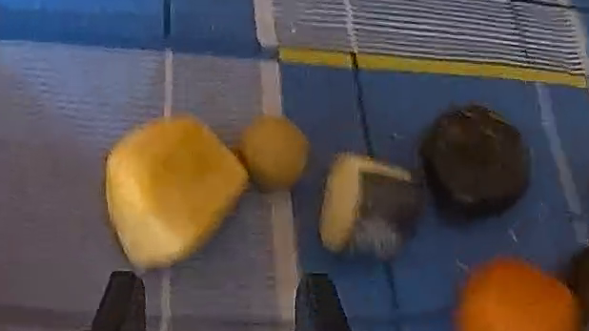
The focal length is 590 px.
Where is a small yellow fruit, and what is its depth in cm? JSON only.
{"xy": [271, 147], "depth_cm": 19.5}
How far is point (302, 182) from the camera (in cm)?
20.7
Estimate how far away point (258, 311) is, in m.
0.181
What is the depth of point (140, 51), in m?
0.226
